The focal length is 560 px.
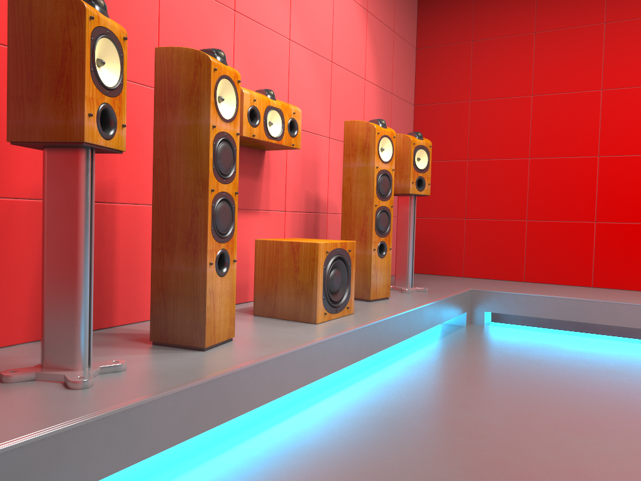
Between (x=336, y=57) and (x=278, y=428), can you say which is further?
(x=336, y=57)

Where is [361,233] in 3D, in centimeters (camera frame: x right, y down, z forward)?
(24, -4, 318)

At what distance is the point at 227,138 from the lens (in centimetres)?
197

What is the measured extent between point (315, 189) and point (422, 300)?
3.20ft

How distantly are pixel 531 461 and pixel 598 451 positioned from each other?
26 centimetres

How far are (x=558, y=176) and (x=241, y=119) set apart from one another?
2.88 meters

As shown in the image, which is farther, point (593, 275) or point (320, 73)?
point (593, 275)

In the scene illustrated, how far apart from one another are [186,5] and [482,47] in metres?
2.95

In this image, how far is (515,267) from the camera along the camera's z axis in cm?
454

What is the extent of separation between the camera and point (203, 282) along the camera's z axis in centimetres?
188

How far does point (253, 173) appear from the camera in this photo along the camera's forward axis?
3.00 metres

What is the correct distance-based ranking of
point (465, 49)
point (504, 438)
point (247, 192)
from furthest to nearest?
point (465, 49), point (247, 192), point (504, 438)

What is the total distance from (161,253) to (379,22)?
3051mm

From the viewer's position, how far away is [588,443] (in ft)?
6.01

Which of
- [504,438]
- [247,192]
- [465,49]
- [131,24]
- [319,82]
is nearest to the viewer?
[504,438]

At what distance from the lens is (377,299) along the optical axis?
321 cm

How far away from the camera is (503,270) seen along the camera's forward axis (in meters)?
4.59

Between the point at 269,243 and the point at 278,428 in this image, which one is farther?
the point at 269,243

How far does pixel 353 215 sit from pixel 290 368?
144 cm

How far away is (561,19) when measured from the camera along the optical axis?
4328mm

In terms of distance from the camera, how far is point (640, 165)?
4078 millimetres

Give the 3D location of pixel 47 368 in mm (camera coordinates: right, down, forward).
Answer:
(-762, 358, 1552)

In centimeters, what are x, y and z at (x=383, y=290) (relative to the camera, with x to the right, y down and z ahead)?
(37, 29, 324)
